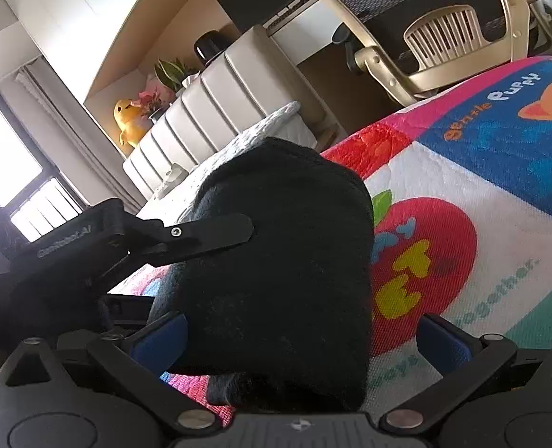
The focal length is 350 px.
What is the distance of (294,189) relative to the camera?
0.182 meters

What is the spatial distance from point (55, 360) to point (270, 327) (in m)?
0.083

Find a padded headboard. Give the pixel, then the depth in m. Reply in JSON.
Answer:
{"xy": [212, 100], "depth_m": 1.428}

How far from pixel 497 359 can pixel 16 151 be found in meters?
3.300

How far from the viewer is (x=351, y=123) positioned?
138.2 cm

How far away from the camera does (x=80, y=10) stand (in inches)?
57.91

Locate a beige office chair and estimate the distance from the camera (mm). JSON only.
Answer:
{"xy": [430, 20], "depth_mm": 659}

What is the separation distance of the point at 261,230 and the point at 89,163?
3057 mm

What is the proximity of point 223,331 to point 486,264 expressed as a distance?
0.406 ft

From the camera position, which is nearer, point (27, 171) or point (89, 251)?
point (89, 251)

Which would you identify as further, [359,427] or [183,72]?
[183,72]

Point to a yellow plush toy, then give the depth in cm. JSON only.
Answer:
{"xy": [129, 119], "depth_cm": 200.5}

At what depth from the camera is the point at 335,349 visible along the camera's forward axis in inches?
5.03

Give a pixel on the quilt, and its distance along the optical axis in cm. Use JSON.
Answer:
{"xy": [510, 242], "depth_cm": 14.3}

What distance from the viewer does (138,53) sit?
1.997 metres

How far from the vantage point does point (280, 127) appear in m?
1.137

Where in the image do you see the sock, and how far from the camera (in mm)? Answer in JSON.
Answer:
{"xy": [278, 270], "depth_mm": 151}

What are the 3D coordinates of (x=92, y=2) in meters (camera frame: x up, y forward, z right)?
(1.159, 1.402, -0.982)

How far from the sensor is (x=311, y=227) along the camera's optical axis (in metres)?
0.167

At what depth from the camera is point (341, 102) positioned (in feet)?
4.462

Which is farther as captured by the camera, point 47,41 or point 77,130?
point 77,130

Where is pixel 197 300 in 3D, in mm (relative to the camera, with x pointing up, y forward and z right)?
(-33, 149, -34)
